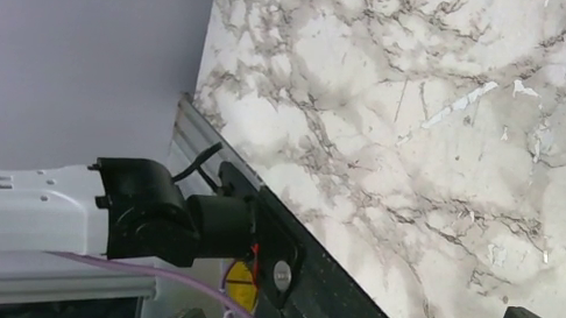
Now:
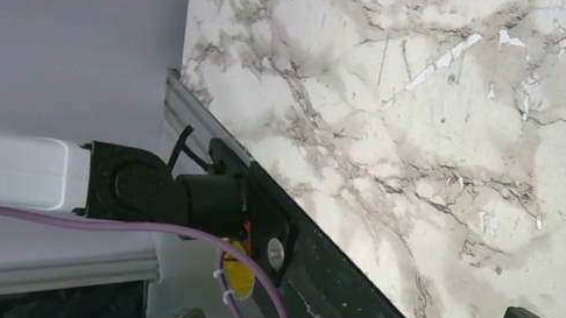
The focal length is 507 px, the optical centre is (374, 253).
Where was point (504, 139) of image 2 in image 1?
[515, 178]
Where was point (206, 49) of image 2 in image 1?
[222, 76]
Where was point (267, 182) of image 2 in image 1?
[277, 206]
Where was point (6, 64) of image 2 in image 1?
[25, 79]
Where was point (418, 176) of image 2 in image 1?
[430, 208]
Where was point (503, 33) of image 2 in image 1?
[518, 82]
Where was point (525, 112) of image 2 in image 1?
[536, 155]
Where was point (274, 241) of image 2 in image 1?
[281, 264]
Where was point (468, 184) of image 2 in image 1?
[479, 218]
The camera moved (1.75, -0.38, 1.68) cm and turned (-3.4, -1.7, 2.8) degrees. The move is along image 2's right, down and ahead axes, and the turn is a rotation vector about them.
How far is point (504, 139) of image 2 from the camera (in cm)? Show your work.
Match in image 1: (515, 178)
Lens distortion: small
Without the rotation = (515, 178) rotated by (3.4, 1.7, -2.8) degrees = (528, 139)
Disparity in x = 528 - 504 = 24 px
Pixels from centre = 528 - 374 = 154 px
Depth = (focal length · move right - pixels from centre · move ahead) / disparity = (507 · 1.75 - 154 · 1.68) / 24 = (887.25 - 258.72) / 24 = 628.53 / 24 = 26.2 cm
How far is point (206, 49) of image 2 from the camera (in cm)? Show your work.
Match in image 1: (222, 76)
Lens distortion: small
Without the rotation = (222, 76) rotated by (3.4, 1.7, -2.8) degrees = (226, 51)
Disparity in x = 226 - 206 = 20 px
Pixels from centre = 226 - 374 = -148 px
Depth = (focal length · move right - pixels from centre · move ahead) / disparity = (507 · 1.75 - (-148) · 1.68) / 20 = (887.25 - (-248.64)) / 20 = 1135.89 / 20 = 56.8 cm
